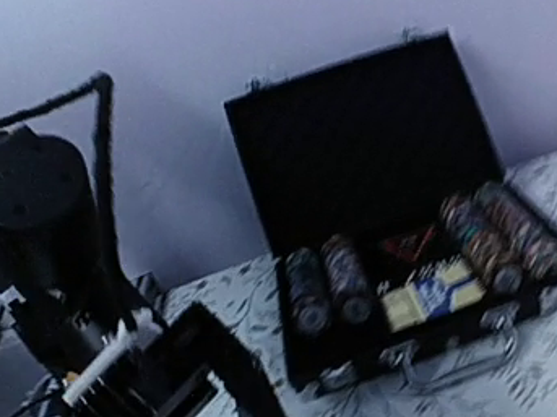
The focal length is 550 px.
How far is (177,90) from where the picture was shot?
0.715 metres

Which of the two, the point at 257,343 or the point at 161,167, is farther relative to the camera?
the point at 161,167

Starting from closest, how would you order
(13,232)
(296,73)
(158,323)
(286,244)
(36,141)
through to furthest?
(13,232)
(36,141)
(158,323)
(286,244)
(296,73)

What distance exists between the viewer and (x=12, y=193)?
0.242 meters

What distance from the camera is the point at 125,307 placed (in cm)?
28.1

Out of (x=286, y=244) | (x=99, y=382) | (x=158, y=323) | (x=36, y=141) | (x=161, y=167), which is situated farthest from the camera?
(x=161, y=167)

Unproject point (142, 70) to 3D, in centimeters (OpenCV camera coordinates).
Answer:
(-18.2, -18.0, 70.2)

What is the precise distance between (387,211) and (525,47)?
1.041 feet

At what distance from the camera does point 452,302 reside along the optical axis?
18.97 inches

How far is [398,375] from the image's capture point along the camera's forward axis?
466 mm

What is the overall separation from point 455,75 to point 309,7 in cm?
20.3

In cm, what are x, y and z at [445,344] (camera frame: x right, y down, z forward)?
(14.6, 12.0, 46.1)

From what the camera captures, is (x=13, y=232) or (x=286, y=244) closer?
(x=13, y=232)

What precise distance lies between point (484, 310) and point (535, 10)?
0.467 m

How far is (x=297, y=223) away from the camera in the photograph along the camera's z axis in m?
0.667

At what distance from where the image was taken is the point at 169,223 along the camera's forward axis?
0.795 metres

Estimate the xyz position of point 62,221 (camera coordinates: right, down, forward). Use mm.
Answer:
(-98, 5, 239)

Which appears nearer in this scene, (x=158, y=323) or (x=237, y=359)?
(x=237, y=359)

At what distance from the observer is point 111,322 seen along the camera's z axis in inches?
10.98

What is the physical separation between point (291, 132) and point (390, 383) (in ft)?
1.096

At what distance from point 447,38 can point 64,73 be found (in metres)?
0.500

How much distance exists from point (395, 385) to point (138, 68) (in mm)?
504

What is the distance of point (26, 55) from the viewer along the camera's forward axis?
0.684 metres
